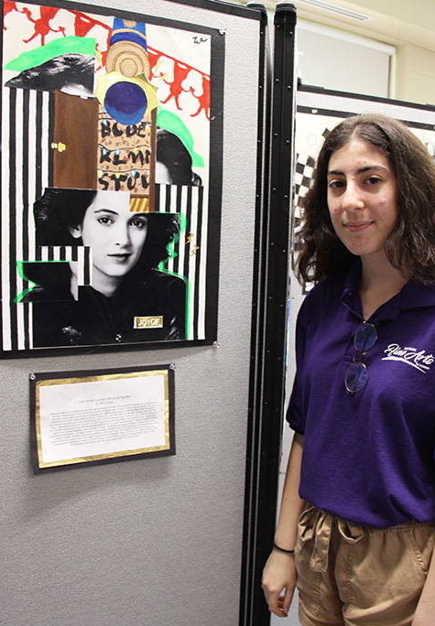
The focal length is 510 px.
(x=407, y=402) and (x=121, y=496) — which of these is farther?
(x=121, y=496)

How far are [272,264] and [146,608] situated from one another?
747mm

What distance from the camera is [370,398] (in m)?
0.82

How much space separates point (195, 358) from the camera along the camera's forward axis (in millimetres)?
1027

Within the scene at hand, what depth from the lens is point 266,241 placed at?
42.0 inches

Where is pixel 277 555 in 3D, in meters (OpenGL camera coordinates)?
(0.12, -0.48, -1.01)

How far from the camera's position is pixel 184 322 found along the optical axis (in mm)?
1006

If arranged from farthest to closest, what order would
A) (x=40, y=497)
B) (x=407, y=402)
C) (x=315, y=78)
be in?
(x=315, y=78) → (x=40, y=497) → (x=407, y=402)

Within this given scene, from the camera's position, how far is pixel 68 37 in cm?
86

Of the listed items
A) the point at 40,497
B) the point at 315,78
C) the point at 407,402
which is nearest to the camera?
the point at 407,402

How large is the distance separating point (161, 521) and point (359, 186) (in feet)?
2.48

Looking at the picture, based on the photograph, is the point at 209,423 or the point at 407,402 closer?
the point at 407,402

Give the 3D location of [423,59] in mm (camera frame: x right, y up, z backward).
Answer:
(1527, 1884, -3673)

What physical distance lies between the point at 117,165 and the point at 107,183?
4cm

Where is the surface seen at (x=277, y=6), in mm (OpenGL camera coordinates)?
(121, 624, -1009)

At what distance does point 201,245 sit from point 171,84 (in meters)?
0.30

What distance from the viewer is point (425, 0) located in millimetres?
3286

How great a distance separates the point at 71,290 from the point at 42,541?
472 mm

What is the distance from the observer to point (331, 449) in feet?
2.89

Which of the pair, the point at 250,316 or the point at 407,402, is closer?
the point at 407,402

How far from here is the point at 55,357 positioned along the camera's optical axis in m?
0.93

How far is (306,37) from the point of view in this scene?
322cm

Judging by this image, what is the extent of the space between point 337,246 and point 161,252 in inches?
14.1
